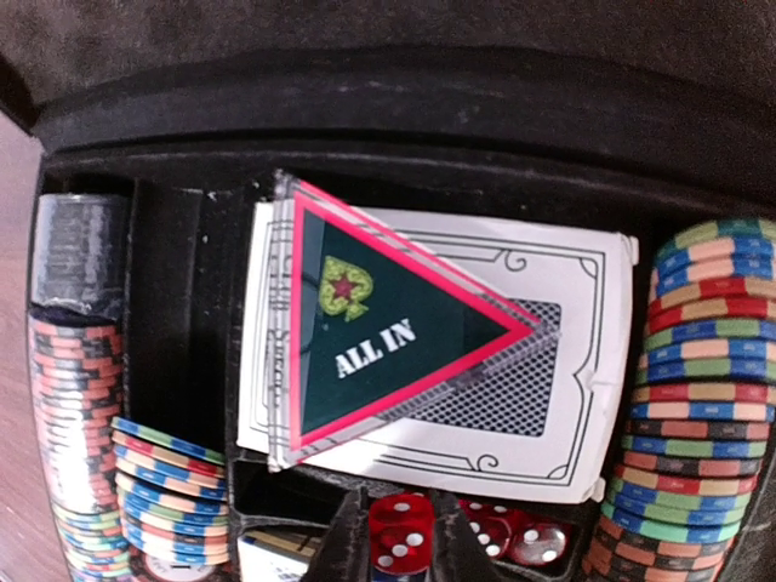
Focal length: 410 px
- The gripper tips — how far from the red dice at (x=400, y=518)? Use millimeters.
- About 17 mm.
